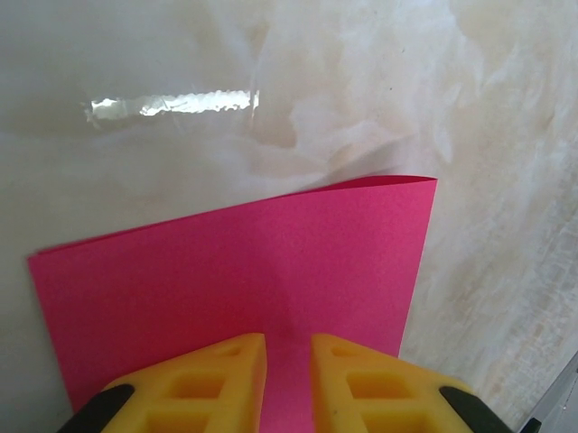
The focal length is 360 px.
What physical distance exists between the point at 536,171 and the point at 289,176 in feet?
0.518

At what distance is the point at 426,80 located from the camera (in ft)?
0.323

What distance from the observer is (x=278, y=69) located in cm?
6.9

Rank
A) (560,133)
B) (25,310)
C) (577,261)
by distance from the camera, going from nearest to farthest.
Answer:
(25,310)
(560,133)
(577,261)

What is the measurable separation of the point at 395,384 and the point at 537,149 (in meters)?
0.153

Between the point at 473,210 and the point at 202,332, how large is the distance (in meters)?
0.120

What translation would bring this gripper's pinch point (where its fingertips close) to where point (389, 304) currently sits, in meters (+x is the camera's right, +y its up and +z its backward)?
(0.035, 0.006, -0.026)

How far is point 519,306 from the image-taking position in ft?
0.777

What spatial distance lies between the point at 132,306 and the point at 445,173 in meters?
0.106

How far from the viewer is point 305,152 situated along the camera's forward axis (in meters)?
0.080

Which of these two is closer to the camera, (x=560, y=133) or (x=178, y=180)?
(x=178, y=180)

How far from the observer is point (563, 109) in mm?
169

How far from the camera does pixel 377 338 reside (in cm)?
12.4

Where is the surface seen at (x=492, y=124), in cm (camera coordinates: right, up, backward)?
(7.8, 3.5, -13.1)

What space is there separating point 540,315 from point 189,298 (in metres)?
0.318

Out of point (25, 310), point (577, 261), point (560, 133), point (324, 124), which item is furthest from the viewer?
point (577, 261)

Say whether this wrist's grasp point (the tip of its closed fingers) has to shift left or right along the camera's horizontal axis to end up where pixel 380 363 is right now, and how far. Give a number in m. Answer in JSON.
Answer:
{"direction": "right", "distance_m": 0.019}

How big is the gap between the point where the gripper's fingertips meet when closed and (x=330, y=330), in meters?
0.018

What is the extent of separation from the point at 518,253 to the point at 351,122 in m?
0.167

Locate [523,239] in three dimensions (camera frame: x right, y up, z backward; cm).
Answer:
(13.4, -1.1, -19.6)

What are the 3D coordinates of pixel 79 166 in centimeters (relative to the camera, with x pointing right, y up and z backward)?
(-3.1, 0.8, -5.4)

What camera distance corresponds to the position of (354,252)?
0.323ft

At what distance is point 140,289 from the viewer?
0.066 meters

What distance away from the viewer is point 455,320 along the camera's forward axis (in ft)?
0.567

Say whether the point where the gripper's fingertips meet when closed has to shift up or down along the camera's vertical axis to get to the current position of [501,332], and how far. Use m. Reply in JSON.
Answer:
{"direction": "down", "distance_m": 0.040}

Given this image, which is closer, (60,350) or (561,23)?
(60,350)

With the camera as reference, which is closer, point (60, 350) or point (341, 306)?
point (60, 350)
